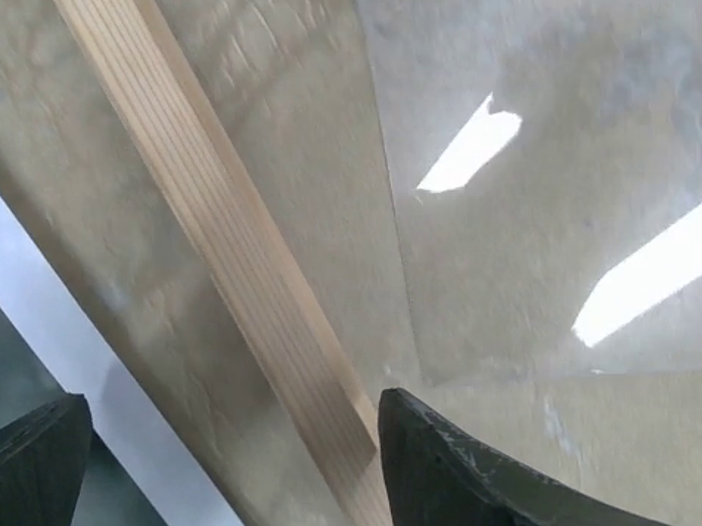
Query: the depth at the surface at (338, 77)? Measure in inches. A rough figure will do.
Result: 6in.
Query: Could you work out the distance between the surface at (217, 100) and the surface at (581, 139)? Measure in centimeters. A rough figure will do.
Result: 10cm.
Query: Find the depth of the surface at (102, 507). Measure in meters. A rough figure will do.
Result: 0.16m.
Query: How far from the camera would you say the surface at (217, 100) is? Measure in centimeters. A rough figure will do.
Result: 16cm.
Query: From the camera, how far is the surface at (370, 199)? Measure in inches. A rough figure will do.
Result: 7in.
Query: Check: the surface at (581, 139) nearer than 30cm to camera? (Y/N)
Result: Y.
